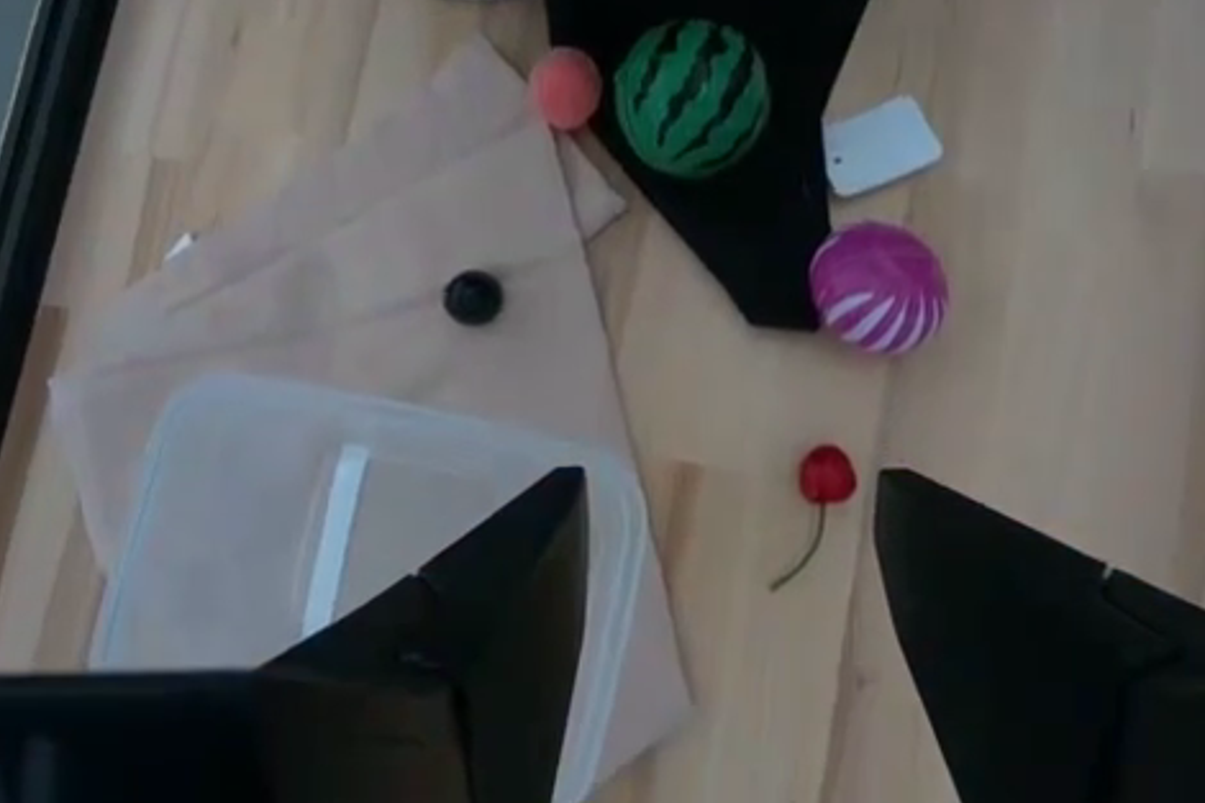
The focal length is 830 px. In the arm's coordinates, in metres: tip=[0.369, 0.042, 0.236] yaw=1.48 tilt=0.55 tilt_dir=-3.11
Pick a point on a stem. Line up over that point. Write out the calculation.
Stem: pixel (819, 534)
Going straight down, the gripper lands at: (736, 532)
Offset right in the picture ≈ 0.034 m
Offset up in the picture ≈ -0.001 m
Picture right, in the arm's axes = (cos(yaw), sin(yaw)) = (cos(1.48), sin(1.48)) = (0.091, 0.996)
Picture up, in the arm's axes = (-sin(yaw), cos(yaw)) = (-0.996, 0.091)
Move = offset right · picture right + offset up · picture up = 0.034 · (0.091, 0.996) + (-0.001) · (-0.996, 0.091) = (0.004, 0.034) m
Goal = tip + move = (0.369, 0.042) + (0.004, 0.034) = (0.373, 0.076) m
Distance to move = √(0.004² + 0.034²) = 0.034 m
Already lined up (within 0.02 m)? 0.034 ≥ 0.02, so no
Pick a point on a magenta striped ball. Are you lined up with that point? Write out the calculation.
Magenta striped ball: pixel (880, 288)
Going straight down, the gripper lands at: (736, 532)
Offset right in the picture ≈ 0.055 m
Offset up in the picture ≈ 0.088 m
Picture right, in the arm's axes = (cos(yaw), sin(yaw)) = (cos(1.48), sin(1.48)) = (0.091, 0.996)
Picture up, in the arm's axes = (-sin(yaw), cos(yaw)) = (-0.996, 0.091)
Move = offset right · picture right + offset up · picture up = 0.055 · (0.091, 0.996) + 0.088 · (-0.996, 0.091) = (-0.083, 0.063) m
Goal = tip + move = (0.369, 0.042) + (-0.083, 0.063) = (0.286, 0.105) m
Distance to move = √((-0.083)² + 0.063²) = 0.104 m
Lined up (within 0.02 m)? 0.104 ≥ 0.02, so no
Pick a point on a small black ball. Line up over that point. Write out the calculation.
Small black ball: pixel (473, 296)
Going straight down, the gripper lands at: (736, 532)
Offset right in the picture ≈ -0.107 m
Offset up in the picture ≈ 0.098 m
Picture right, in the arm's axes = (cos(yaw), sin(yaw)) = (cos(1.48), sin(1.48)) = (0.091, 0.996)
Picture up, in the arm's axes = (-sin(yaw), cos(yaw)) = (-0.996, 0.091)
Move = offset right · picture right + offset up · picture up = -0.107 · (0.091, 0.996) + 0.098 · (-0.996, 0.091) = (-0.107, -0.098) m
Goal = tip + move = (0.369, 0.042) + (-0.107, -0.098) = (0.262, -0.056) m
Distance to move = √((-0.107)² + (-0.098)²) = 0.145 m
Already lined up (within 0.02 m)? 0.145 ≥ 0.02, so no
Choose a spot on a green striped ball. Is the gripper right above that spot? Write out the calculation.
Green striped ball: pixel (690, 93)
Going straight down, the gripper lands at: (736, 532)
Offset right in the picture ≈ -0.014 m
Offset up in the picture ≈ 0.162 m
Picture right, in the arm's axes = (cos(yaw), sin(yaw)) = (cos(1.48), sin(1.48)) = (0.091, 0.996)
Picture up, in the arm's axes = (-sin(yaw), cos(yaw)) = (-0.996, 0.091)
Move = offset right · picture right + offset up · picture up = -0.014 · (0.091, 0.996) + 0.162 · (-0.996, 0.091) = (-0.163, 0.001) m
Goal = tip + move = (0.369, 0.042) + (-0.163, 0.001) = (0.206, 0.043) m
Distance to move = √((-0.163)² + 0.001²) = 0.163 m
Lined up (within 0.02 m)? 0.163 ≥ 0.02, so no
